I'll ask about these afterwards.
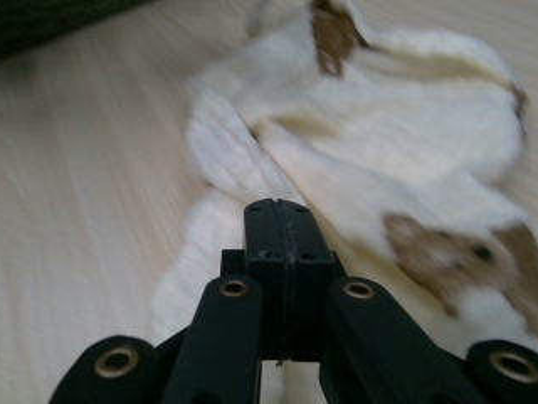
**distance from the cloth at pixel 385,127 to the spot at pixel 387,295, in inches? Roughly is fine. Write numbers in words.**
five inches

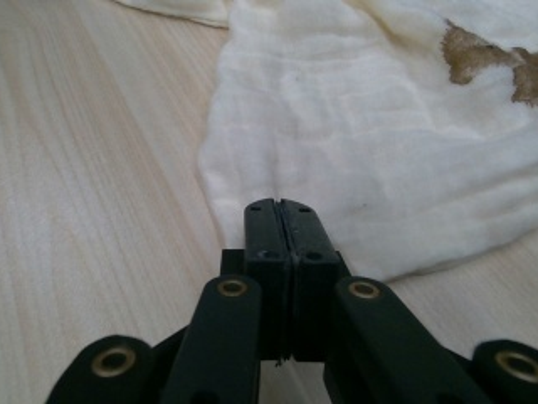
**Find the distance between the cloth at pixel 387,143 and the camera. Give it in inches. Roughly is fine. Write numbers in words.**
five inches

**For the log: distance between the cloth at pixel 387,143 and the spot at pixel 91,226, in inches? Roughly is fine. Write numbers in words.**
four inches

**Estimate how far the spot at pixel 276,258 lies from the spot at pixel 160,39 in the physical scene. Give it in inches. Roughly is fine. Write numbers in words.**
five inches

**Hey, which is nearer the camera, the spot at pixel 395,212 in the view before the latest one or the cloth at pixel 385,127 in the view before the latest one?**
the spot at pixel 395,212 in the view before the latest one

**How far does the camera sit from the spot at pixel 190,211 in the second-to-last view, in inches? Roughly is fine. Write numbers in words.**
seven inches

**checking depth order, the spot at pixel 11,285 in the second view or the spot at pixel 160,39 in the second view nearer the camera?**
the spot at pixel 11,285 in the second view

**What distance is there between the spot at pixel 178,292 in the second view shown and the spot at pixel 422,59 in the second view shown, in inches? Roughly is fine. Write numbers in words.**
five inches

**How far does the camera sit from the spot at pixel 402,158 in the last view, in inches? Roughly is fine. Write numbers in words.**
four inches

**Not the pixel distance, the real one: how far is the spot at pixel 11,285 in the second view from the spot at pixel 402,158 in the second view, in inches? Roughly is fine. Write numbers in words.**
five inches

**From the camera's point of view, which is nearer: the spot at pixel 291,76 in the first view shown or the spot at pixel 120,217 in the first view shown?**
the spot at pixel 120,217 in the first view shown

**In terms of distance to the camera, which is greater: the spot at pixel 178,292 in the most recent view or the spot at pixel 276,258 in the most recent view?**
the spot at pixel 178,292 in the most recent view

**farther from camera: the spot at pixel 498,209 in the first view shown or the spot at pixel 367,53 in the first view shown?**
the spot at pixel 367,53 in the first view shown

